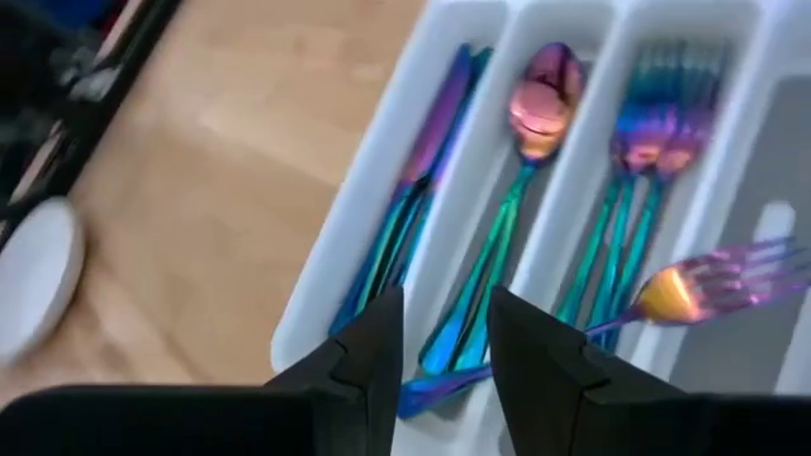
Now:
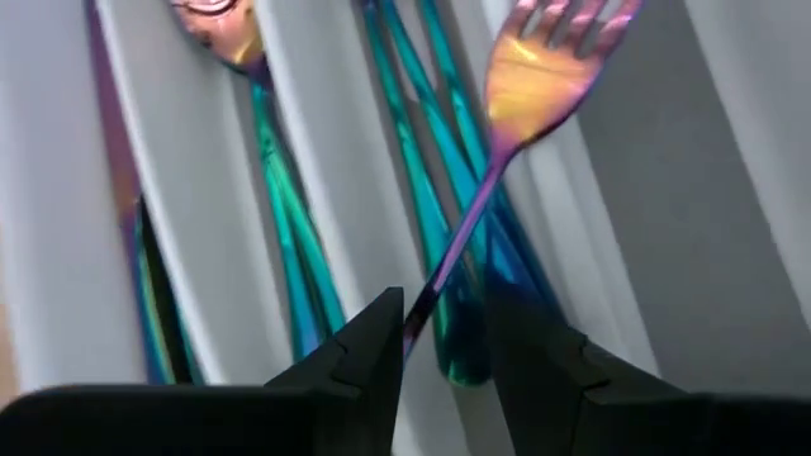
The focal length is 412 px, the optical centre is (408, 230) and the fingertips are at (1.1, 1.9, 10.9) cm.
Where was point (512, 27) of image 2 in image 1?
[681, 265]
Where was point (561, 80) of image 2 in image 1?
[688, 308]
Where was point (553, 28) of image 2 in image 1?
[705, 280]
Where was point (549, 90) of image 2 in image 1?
[678, 308]
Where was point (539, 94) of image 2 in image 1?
[671, 305]
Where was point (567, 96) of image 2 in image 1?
[686, 317]
